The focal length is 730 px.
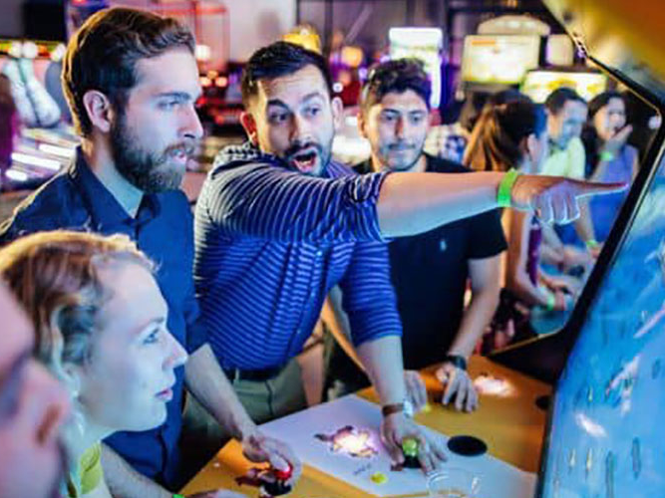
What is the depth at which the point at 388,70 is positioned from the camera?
7.24 ft

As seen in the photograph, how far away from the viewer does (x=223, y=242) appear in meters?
1.72

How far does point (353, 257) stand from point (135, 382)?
0.88m

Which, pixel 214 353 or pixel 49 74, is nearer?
pixel 214 353

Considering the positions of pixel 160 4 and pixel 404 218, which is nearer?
pixel 404 218

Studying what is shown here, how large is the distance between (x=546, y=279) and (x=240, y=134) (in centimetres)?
861

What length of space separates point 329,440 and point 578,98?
2.97 metres

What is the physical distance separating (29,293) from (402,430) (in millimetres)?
834

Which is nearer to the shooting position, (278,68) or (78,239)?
(78,239)

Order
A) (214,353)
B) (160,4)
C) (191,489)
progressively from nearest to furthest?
1. (191,489)
2. (214,353)
3. (160,4)

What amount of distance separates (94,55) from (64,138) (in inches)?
290

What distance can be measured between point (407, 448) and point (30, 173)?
7.20 meters

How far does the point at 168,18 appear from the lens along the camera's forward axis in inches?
61.5

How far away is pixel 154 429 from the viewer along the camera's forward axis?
1.52m

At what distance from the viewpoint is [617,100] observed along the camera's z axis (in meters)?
4.20

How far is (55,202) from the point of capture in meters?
1.39

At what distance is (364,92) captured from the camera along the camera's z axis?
7.47 feet

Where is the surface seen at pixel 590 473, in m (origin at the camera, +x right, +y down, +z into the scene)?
(0.35, 0.30, 0.96)

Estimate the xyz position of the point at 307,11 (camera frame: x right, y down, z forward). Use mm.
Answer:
(-445, -4287, 13123)

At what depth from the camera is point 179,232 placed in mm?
1634

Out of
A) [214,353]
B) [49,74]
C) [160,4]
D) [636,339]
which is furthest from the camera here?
[160,4]

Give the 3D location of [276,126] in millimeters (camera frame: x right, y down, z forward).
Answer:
(-127, -279, 1666)

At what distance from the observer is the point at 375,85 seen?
2217 millimetres
